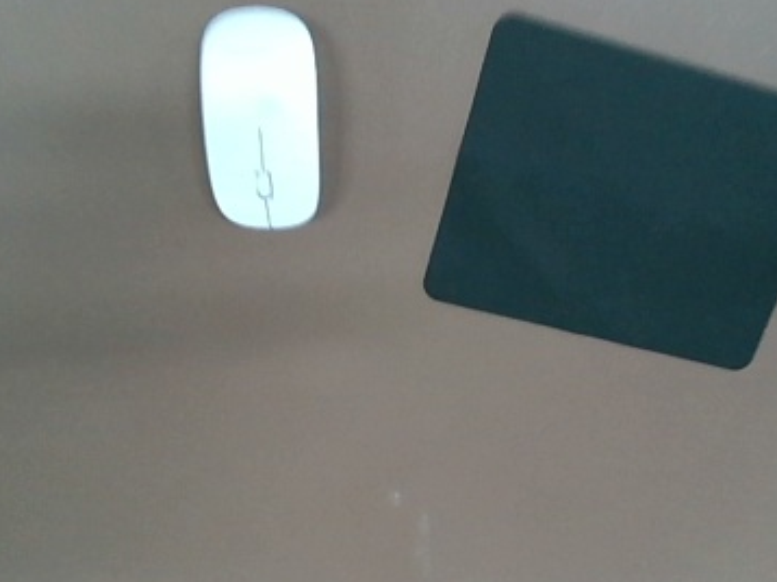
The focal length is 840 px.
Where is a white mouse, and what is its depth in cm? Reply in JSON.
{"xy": [259, 74], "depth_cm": 42.5}
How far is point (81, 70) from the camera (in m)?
0.433
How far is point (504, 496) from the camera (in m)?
0.533
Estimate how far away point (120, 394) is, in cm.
49.5
